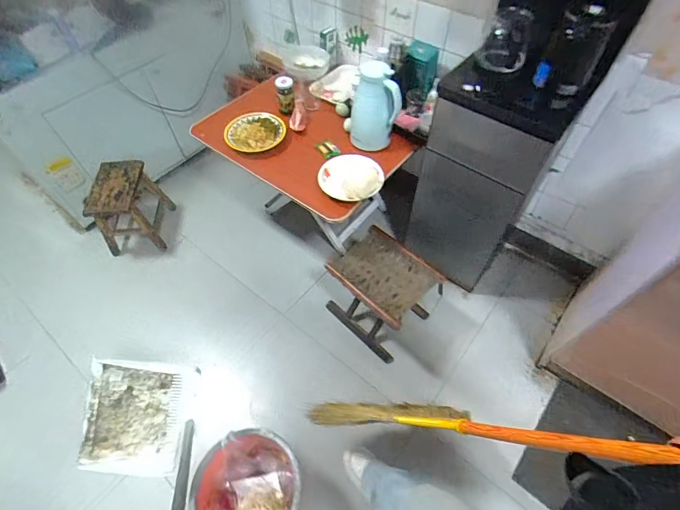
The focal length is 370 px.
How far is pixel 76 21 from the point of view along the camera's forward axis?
4.471 ft

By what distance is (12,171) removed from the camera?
167.7 cm

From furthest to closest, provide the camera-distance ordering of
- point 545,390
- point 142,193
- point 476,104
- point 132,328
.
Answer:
1. point 142,193
2. point 132,328
3. point 545,390
4. point 476,104

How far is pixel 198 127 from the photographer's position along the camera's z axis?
121.7 centimetres

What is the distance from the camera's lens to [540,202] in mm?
1314

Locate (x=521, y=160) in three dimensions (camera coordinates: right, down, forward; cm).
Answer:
(59.6, -31.0, 121.0)

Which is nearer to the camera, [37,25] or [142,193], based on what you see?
[37,25]

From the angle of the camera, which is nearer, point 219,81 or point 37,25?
point 37,25

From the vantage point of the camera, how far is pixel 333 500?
108.2 cm

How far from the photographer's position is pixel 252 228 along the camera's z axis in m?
1.54

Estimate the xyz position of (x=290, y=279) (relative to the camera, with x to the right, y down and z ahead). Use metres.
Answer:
(-0.192, 0.095, 1.446)

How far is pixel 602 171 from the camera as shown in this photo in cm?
111.6

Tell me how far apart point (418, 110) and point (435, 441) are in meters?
1.08

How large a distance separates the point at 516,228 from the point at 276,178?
0.95m

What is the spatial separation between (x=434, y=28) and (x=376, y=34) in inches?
9.61

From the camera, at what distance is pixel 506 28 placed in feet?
3.02

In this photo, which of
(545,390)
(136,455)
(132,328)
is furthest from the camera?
(132,328)

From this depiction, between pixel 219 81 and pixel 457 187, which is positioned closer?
pixel 457 187

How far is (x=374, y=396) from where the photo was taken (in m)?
1.23

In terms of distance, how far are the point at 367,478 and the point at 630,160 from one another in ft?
3.79

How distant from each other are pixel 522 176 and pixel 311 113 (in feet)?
2.49

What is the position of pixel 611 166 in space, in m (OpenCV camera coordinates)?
(0.807, -0.262, 1.098)

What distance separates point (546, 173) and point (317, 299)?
90.3 cm
